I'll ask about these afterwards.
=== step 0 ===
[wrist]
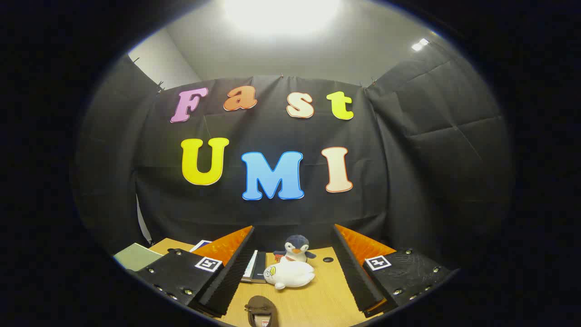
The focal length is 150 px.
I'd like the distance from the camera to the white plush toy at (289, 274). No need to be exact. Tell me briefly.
That's 40 centimeters.
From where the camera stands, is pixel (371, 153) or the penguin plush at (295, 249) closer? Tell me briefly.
Pretty sure it's the penguin plush at (295, 249).
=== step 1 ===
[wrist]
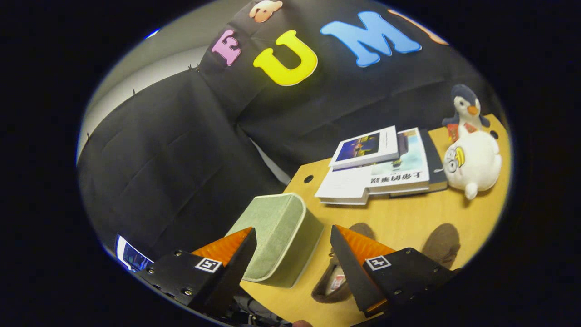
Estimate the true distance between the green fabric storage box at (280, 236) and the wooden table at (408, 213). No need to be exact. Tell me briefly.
Somewhere around 31 centimeters.
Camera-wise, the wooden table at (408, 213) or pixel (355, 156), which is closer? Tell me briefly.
the wooden table at (408, 213)
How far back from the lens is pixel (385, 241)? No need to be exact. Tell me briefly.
Maybe 26 centimeters.
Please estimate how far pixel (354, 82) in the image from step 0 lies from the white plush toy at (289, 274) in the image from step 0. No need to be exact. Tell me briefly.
Looks like 153 centimeters.
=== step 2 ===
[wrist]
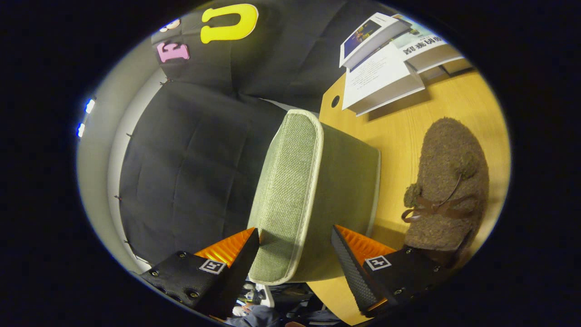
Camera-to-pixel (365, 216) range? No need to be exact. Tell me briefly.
That's 20 centimeters.
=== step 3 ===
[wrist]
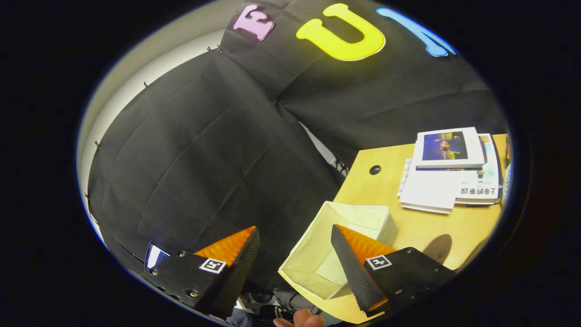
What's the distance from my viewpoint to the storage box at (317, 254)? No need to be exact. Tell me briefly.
37 centimeters or so.
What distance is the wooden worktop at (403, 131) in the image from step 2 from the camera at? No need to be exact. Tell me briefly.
It's about 19 centimeters away.
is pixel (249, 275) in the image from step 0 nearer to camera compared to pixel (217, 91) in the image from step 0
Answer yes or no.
yes
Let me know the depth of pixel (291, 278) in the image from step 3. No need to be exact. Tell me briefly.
30 centimeters or so.
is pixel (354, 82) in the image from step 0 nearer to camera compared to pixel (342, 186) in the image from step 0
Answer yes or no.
no
